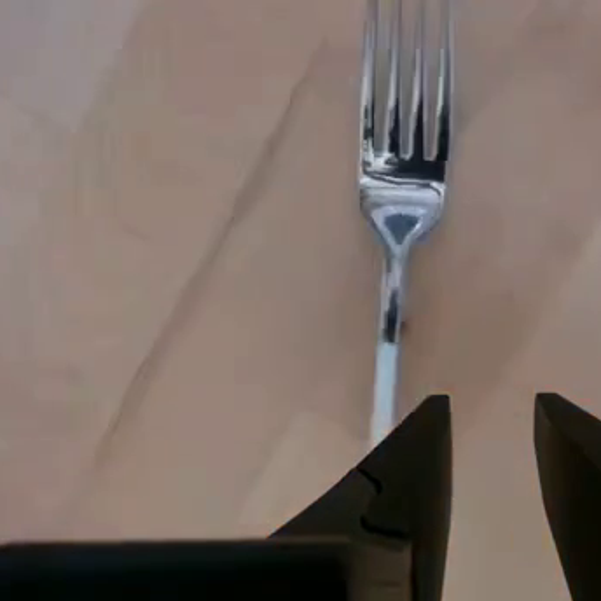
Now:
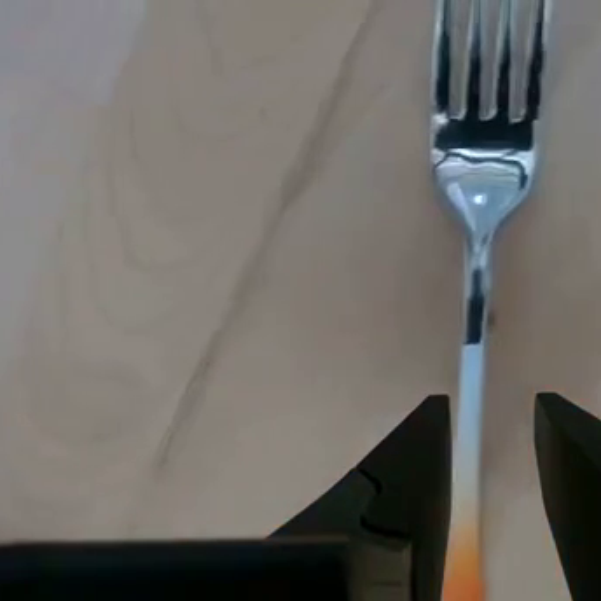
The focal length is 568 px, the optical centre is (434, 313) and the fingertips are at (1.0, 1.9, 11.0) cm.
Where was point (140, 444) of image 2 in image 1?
[83, 439]
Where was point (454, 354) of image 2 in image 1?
[369, 355]
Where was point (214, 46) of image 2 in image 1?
[175, 91]
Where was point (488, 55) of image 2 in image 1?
[405, 105]
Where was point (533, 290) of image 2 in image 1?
[441, 302]
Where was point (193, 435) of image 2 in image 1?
[134, 430]
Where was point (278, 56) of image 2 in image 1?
[229, 103]
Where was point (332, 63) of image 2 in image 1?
[275, 112]
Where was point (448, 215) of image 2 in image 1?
[370, 236]
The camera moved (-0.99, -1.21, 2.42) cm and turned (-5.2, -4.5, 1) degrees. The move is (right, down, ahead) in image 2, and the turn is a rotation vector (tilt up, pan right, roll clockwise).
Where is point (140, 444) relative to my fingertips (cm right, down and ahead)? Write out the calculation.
Match in image 1: (83, 439)
Lens distortion: small
With the camera's turn undone = (83, 439) rotated by (5.2, 4.5, -1) degrees = (148, 387)
Parallax in y = 387 - 444 = -57 px
Pixels from centre = 387 - 313 = 74 px
Depth = (focal length · move down - pixels from centre · move ahead) / parallax = (568 · (-1.21) - 74 · 2.42) / (-57) = (-687.28 - 179.08) / (-57) = -866.36 / (-57) = 15.2 cm
Right of the camera = (x - centre x) · depth / focal length = (140 - 434) · 15.2 / 568 = -7.9 cm
Down from the camera = (y - centre y) · depth / focal length = (444 - 313) · 15.2 / 568 = 3.5 cm
From the fingertips = (right, down, depth) - fingertips = (-7.9, 3.5, 15.2) - (1.0, 1.9, 11.0) = (-8.9, 1.6, 4.2) cm
Is that point where the fingertips would close? no
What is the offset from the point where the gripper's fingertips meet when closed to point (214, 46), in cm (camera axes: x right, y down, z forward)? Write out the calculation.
Match in image 1: (175, 91)
Lens distortion: small
With the camera's turn undone = (175, 91) rotated by (5.2, 4.5, -1) degrees = (214, 42)
Parallax in y = 42 - 46 = -4 px, too small to triangulate
Depth by eye ≈ 13.5 cm
Right of the camera = (x - centre x) · depth / focal length = (214 - 434) · 13.5 / 568 = -5.2 cm
Down from the camera = (y - centre y) · depth / focal length = (46 - 313) · 13.5 / 568 = -6.3 cm
From the fingertips = (right, down, depth) - fingertips = (-5.2, -6.3, 13.5) - (1.0, 1.9, 11.0) = (-6.2, -8.2, 2.5) cm
Is that point where the fingertips would close? no
